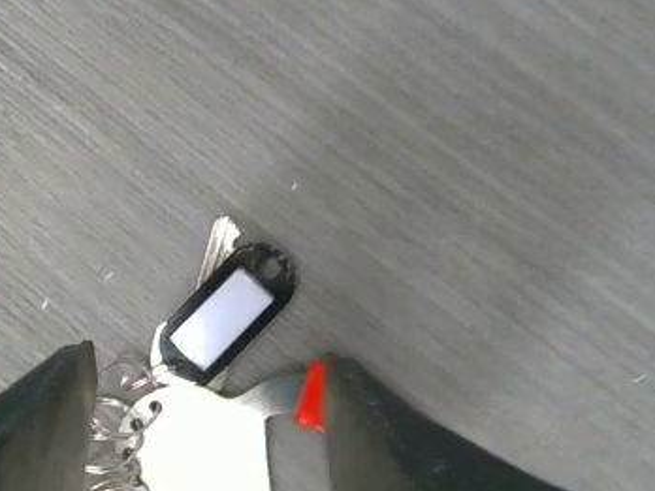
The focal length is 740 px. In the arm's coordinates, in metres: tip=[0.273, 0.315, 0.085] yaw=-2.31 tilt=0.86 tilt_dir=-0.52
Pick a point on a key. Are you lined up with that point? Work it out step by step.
Key: pixel (232, 316)
Going straight down, the gripper lands at: (264, 335)
Error right in the image ≈ -0.010 m
Error up in the image ≈ 0.005 m
Image right, in the arm's axes = (cos(yaw), sin(yaw)) = (cos(-2.31), sin(-2.31)) = (-0.674, -0.739)
Image up, in the arm's axes = (-sin(yaw), cos(yaw)) = (0.739, -0.674)
Move = error right × image right + error up × image up = -0.010 × (-0.674, -0.739) + 0.005 × (0.739, -0.674) = (0.010, 0.004) m
Target = tip + move = (0.273, 0.315) + (0.010, 0.004) = (0.283, 0.319) m
Length of the move = √(0.010² + 0.004²) = 0.011 m
Lined up (within 0.02 m)? 0.011 < 0.02, so yes
